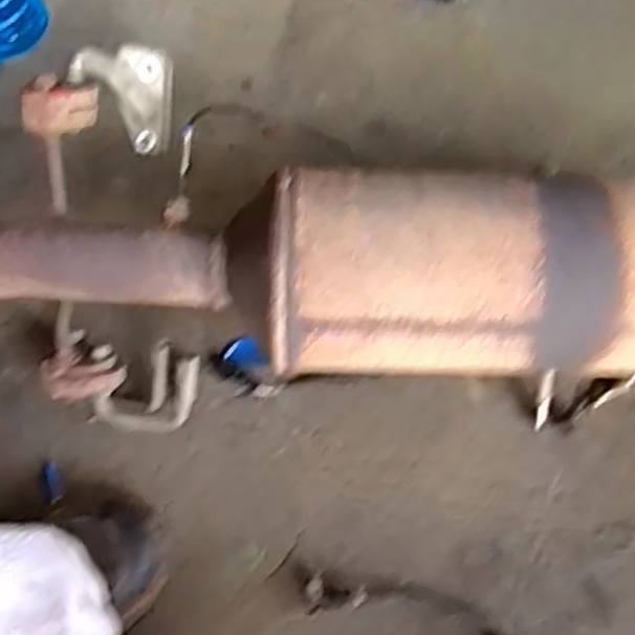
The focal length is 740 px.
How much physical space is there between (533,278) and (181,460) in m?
0.329

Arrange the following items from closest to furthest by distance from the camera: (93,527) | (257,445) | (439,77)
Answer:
1. (93,527)
2. (257,445)
3. (439,77)

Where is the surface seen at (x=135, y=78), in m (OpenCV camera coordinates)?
(-0.157, -0.207, 0.630)

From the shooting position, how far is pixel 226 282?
538mm

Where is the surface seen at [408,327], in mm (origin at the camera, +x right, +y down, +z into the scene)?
(60, 6, 494)

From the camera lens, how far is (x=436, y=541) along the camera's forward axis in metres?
0.599

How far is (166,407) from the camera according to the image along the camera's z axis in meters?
0.624

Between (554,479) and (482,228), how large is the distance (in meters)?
0.232

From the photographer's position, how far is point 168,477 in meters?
0.631

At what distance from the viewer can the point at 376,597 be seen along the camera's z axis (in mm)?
577

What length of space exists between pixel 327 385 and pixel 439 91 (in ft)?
1.013

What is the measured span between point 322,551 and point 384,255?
255 millimetres

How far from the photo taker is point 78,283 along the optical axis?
0.545 metres

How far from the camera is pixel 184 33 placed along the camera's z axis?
0.795m

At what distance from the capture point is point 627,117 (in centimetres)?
70.5

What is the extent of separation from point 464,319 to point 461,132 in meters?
0.283

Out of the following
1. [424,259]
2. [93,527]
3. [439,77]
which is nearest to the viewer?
[424,259]

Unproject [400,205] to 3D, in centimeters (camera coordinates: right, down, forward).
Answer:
(5.6, -7.6, 49.6)

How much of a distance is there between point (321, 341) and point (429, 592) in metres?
0.215

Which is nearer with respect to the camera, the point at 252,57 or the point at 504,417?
the point at 504,417

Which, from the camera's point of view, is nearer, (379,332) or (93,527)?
(379,332)

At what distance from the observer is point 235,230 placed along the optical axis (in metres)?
0.530

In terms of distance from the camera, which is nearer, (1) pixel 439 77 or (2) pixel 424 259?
(2) pixel 424 259
